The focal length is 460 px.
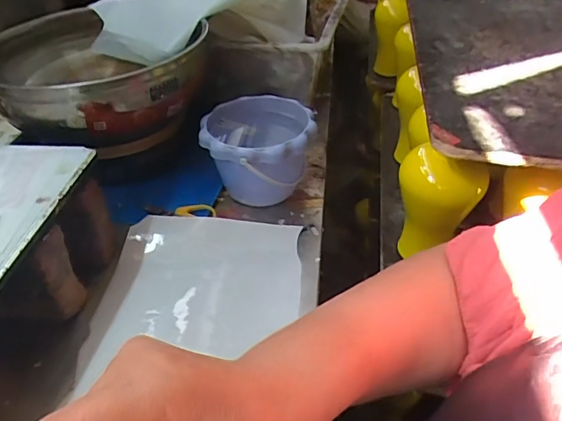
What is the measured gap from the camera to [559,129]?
1.682ft

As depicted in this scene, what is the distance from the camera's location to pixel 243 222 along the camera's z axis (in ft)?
2.01

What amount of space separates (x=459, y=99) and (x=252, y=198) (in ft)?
0.97

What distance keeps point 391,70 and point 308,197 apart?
0.61 meters

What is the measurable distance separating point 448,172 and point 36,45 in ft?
2.36

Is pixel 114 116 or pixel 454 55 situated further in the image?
pixel 454 55

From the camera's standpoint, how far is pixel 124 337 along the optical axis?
489 millimetres

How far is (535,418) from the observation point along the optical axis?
7.97 inches

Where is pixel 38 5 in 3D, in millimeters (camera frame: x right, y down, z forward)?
(-595, -504, 1098)

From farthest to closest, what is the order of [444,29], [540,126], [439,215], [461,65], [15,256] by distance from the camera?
[444,29]
[461,65]
[439,215]
[540,126]
[15,256]

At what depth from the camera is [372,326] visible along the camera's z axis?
0.910 ft

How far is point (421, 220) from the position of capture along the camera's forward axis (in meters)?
0.60

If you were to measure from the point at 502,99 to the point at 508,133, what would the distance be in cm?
8.7

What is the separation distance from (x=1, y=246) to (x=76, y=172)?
0.12m

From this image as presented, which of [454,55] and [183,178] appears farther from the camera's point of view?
[183,178]

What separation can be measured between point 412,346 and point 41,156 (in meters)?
0.47

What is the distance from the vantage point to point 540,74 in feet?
2.08

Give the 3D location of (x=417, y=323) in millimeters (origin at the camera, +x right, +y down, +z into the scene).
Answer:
(85, 71, 292)

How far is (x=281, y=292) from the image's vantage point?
553mm

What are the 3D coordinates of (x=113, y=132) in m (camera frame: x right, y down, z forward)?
(-0.216, -0.101, 0.582)

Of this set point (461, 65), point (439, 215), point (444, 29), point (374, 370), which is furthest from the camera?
point (444, 29)

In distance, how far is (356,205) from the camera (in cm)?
117.4
